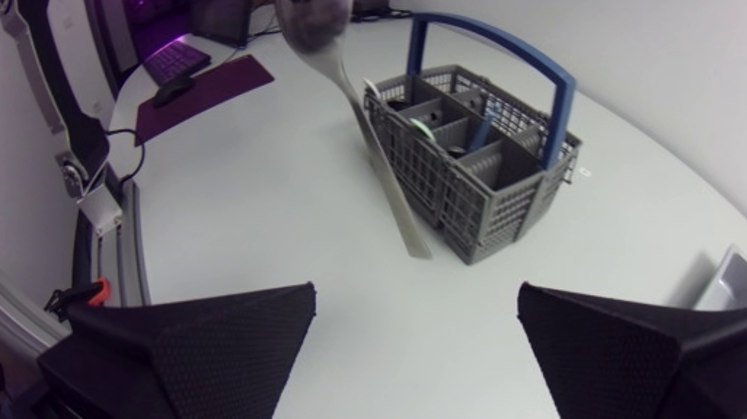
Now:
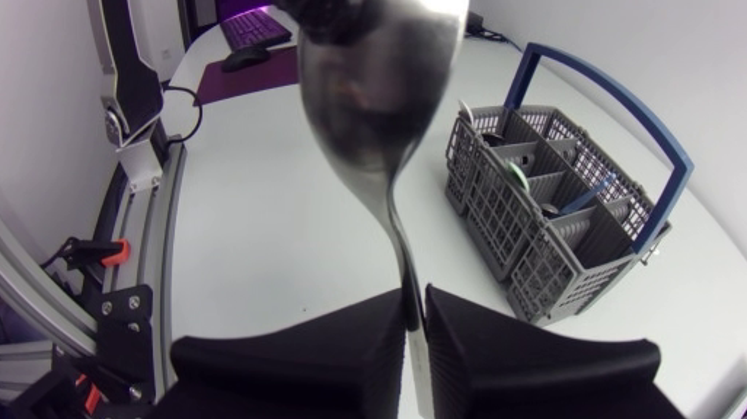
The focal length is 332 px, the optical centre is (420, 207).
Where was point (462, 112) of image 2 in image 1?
[367, 89]
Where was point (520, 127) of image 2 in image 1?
[425, 89]
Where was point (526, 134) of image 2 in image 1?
[431, 94]
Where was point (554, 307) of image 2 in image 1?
[481, 235]
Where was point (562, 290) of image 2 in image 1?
[482, 216]
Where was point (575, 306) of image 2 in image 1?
[509, 232]
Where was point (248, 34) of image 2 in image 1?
[170, 67]
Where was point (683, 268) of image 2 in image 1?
[619, 183]
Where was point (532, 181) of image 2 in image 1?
[438, 131]
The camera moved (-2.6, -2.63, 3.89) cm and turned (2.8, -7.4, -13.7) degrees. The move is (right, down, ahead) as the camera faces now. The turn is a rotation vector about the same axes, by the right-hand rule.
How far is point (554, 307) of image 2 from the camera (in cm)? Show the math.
Match in image 1: (481, 235)
Lens distortion: too large to triangulate
Depth ≈ 25.6 cm
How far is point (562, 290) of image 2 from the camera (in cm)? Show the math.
Match in image 1: (482, 216)
Lens distortion: too large to triangulate
Depth ≈ 23.5 cm
